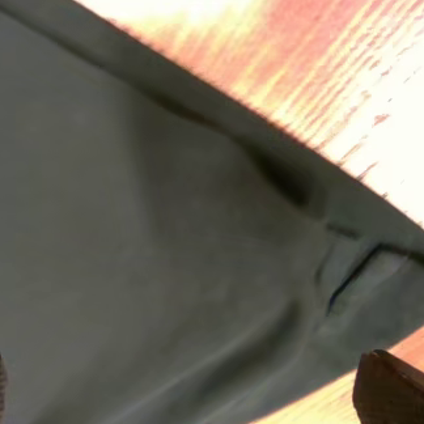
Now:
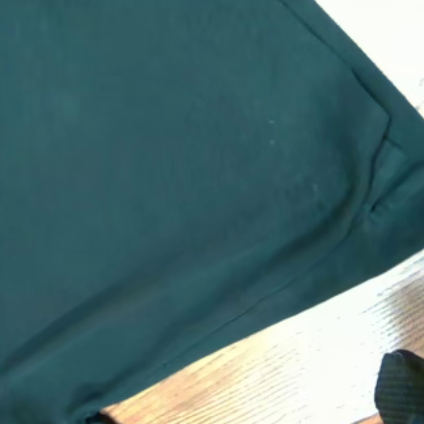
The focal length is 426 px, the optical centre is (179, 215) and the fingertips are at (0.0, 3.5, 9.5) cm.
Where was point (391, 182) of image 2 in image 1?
[346, 274]
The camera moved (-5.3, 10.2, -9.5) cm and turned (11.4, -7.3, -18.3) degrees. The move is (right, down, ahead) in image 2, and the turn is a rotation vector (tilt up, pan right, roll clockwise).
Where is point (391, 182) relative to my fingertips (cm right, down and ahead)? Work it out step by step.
Match in image 1: (346, 274)
Lens distortion: small
Corrected for the turn = (346, 274) rotated by (-11.4, 7.3, 18.3) degrees = (379, 436)
Parallax in y = 436 - 182 = 254 px
Pixels from centre = 436 - 215 = 221 px
Depth = (focal length * move down - pixels from centre * move ahead) / parallax = (426 * 10.2 - 221 * (-9.5)) / 254 = (4345.2 - (-2099.5)) / 254 = 6444.7 / 254 = 25.4 cm
Right of the camera: about 12.8 cm
Down from the camera: about -2.0 cm
Offset = (right, down, depth) - fingertips = (12.8, -2.0, 25.4) - (0.0, 3.5, 9.5) = (12.8, -5.5, 15.9) cm
Would closing now pinch that exact spot? no
